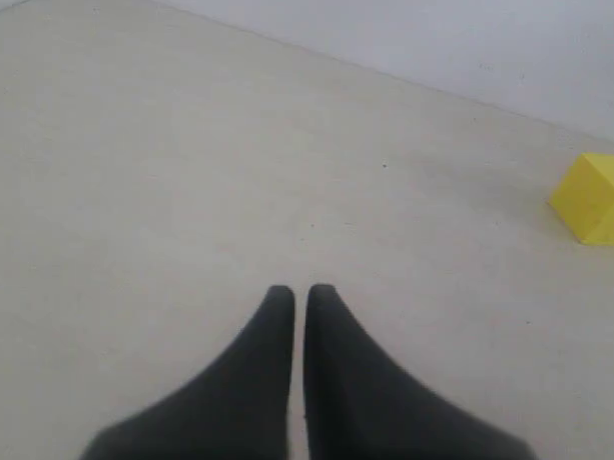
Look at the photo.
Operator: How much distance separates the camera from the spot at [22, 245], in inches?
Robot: around 12.4 inches
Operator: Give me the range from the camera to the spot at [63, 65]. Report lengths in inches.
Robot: around 19.3 inches
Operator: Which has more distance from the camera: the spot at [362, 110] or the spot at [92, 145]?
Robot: the spot at [362, 110]
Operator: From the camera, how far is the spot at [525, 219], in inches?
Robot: around 17.9 inches
